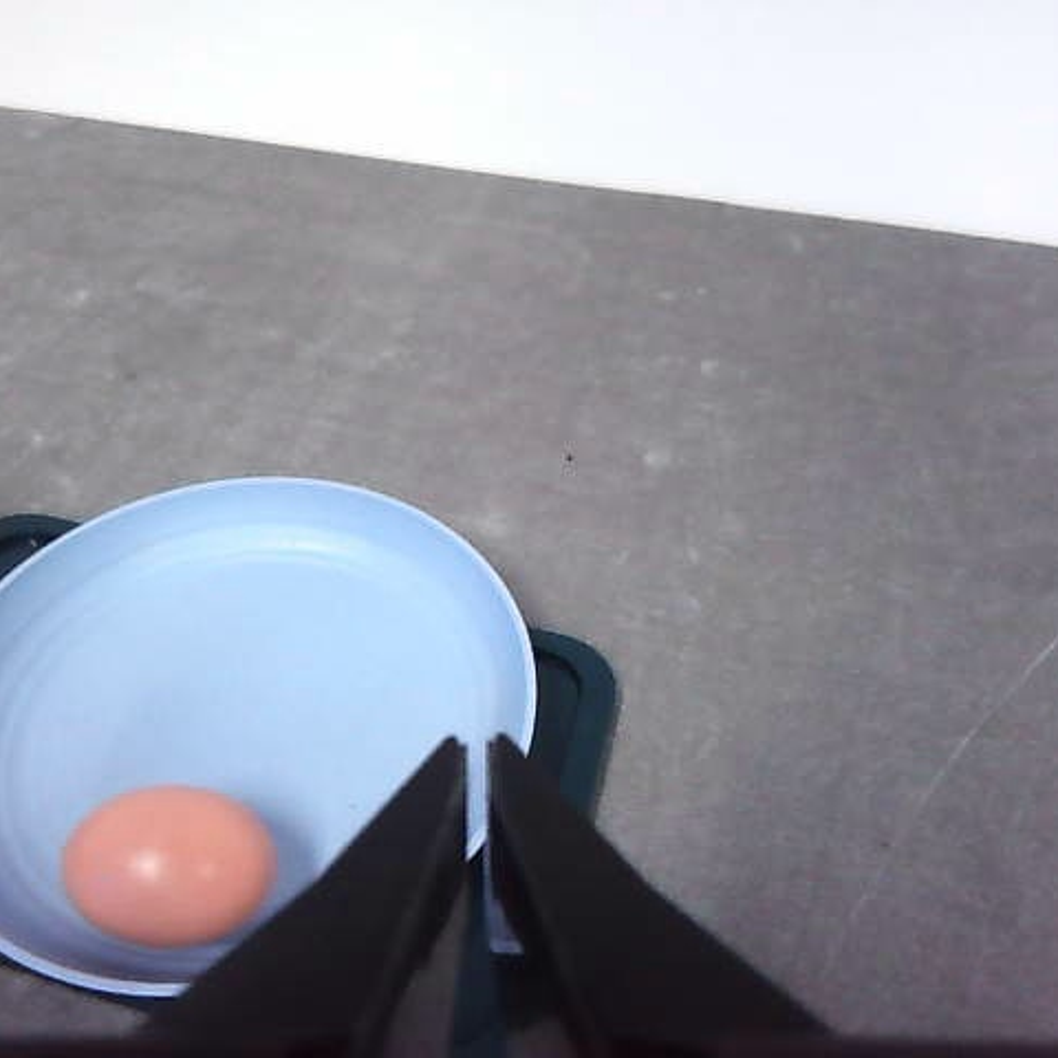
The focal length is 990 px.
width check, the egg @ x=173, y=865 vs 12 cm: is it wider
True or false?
False
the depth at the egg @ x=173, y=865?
Roughly 27.5 cm
